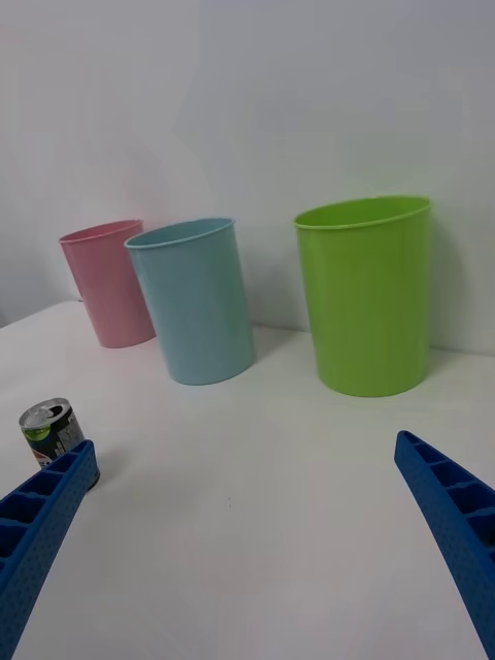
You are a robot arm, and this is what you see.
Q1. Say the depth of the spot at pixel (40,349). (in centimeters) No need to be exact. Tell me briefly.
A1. The camera is 89 cm from the spot at pixel (40,349).

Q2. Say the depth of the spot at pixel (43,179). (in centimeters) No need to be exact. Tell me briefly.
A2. The camera is 102 cm from the spot at pixel (43,179).

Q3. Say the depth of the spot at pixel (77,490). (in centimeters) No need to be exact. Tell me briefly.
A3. The camera is 13 cm from the spot at pixel (77,490).

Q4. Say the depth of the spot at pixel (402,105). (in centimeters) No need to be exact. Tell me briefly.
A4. The camera is 50 cm from the spot at pixel (402,105).

